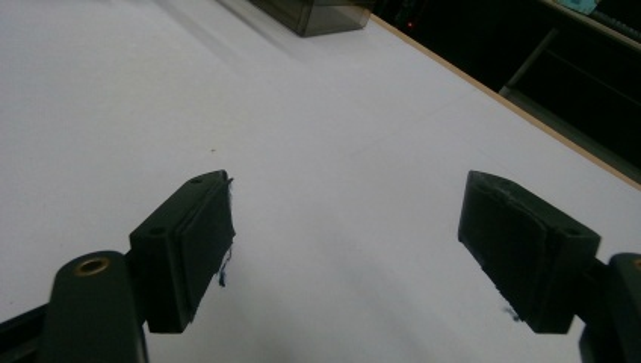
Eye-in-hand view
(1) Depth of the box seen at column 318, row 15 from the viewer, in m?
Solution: 0.352 m
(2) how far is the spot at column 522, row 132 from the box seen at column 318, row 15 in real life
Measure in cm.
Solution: 26.4 cm
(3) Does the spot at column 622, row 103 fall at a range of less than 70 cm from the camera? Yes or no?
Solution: no
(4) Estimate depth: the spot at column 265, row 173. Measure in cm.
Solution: 19.7 cm
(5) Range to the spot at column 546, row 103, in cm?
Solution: 148.3 cm
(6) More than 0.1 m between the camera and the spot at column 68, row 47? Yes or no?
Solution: yes
